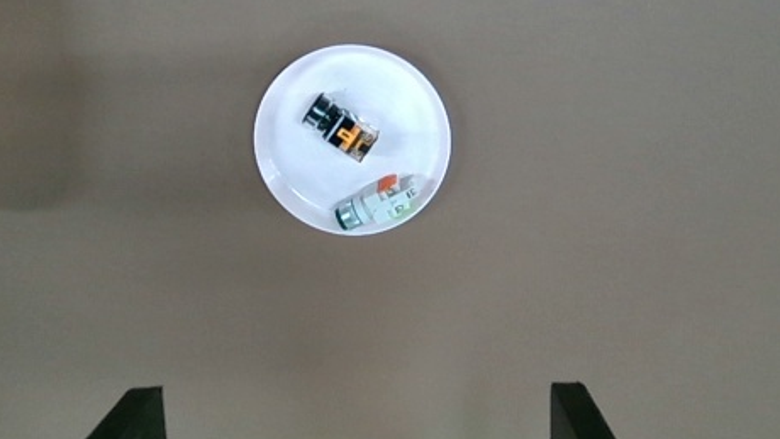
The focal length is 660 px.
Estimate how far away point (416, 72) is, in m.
0.60
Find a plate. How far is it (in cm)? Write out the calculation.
Position in the image: (368, 80)
Edges: (255, 139), (450, 139)
Size in pixels = 450 - 255 = 195 px
Real size ~ 18.4 cm
Depth = focal length * real size / size in pixels = 660 * 18.4 / 195 = 62.3 cm
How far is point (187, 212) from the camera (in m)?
0.66
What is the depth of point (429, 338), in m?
0.69
